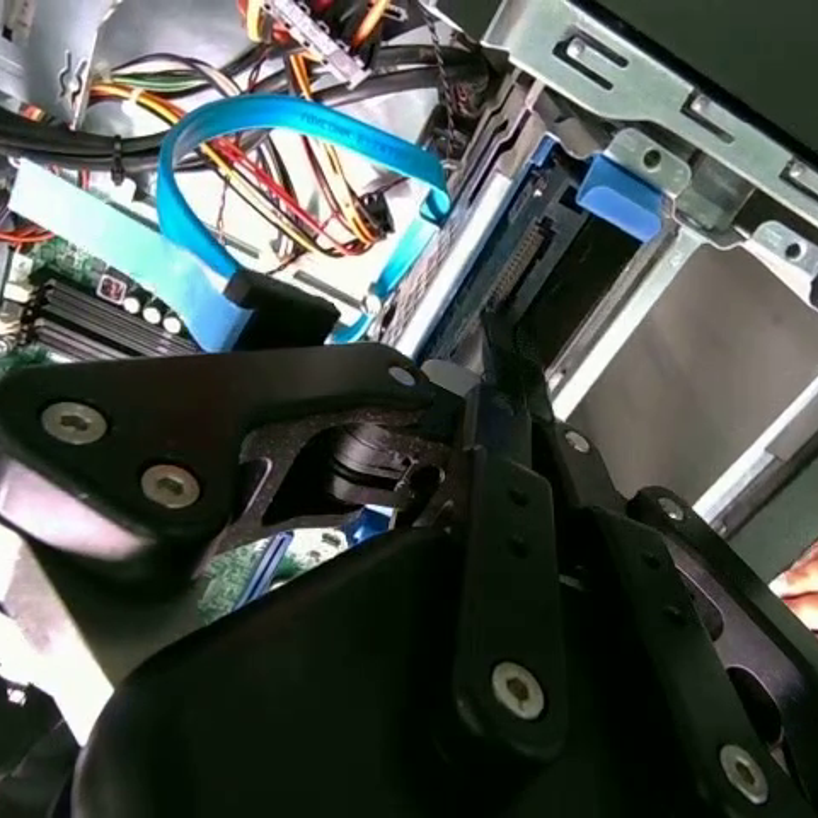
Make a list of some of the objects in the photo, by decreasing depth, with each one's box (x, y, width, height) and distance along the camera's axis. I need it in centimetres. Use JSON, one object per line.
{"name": "green circuit board", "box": [199, 542, 67, 80], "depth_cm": 38.3}
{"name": "green circuit board", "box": [29, 237, 80, 53], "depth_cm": 28.9}
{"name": "black cable", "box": [251, 46, 235, 48], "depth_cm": 19.6}
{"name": "blue ribbon cable", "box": [157, 95, 295, 248], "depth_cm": 10.3}

